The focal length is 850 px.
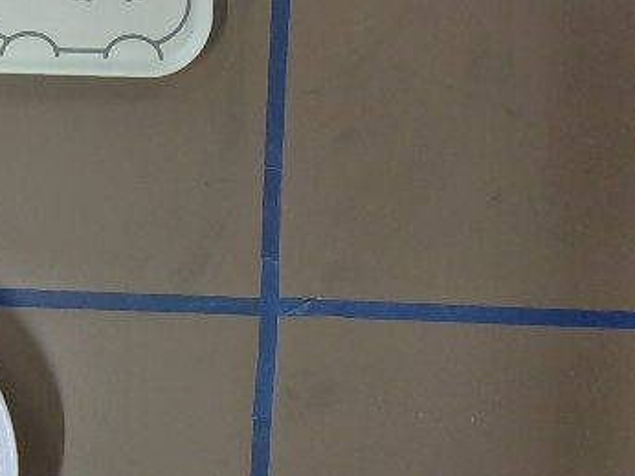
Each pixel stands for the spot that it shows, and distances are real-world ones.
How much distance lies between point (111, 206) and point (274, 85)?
0.112 metres

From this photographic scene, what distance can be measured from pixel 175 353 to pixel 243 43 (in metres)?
0.176

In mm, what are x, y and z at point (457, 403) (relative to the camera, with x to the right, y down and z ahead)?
(79, 93, 493)

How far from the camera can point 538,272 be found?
0.490 meters

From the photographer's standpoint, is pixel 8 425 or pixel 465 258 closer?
pixel 8 425

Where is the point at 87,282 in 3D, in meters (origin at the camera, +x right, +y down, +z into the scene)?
(-0.128, 0.025, 0.469)

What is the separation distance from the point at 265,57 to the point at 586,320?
234mm

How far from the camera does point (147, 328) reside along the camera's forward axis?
1.555ft

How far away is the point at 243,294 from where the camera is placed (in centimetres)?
47.7

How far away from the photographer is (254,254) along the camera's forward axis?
18.71 inches

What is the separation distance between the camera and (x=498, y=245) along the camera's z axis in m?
0.487

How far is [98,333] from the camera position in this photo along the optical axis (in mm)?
472

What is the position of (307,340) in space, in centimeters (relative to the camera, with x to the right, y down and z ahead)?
(-0.6, 5.8, 48.2)

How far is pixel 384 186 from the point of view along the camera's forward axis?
478mm

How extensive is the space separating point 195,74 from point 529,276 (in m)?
0.218

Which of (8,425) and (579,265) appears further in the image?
(579,265)

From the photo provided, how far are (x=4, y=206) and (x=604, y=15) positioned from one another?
1.144 ft

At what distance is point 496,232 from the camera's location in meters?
0.486

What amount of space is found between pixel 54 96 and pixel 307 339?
19.4 centimetres

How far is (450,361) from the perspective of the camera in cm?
49.0

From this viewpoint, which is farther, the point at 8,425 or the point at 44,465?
the point at 44,465
